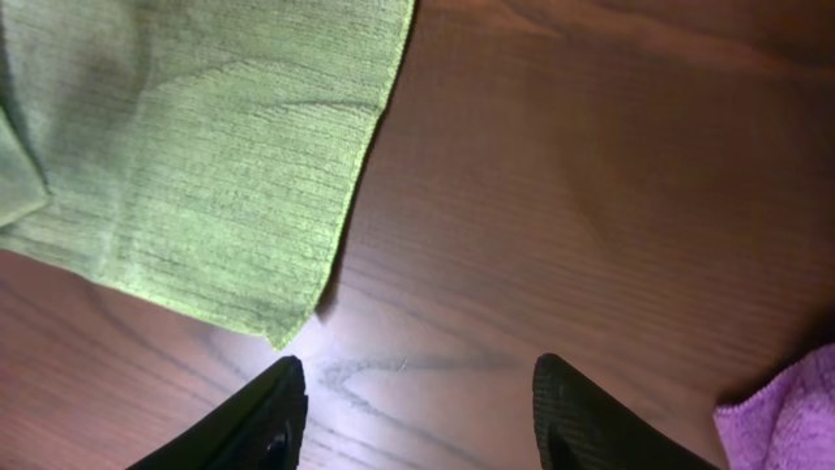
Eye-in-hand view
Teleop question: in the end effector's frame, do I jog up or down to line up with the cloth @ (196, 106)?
up
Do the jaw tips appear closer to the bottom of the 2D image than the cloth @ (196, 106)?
yes
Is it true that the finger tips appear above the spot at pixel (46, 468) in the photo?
yes
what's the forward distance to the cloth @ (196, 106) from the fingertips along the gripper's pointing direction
204 millimetres
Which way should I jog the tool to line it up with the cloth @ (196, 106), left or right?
left
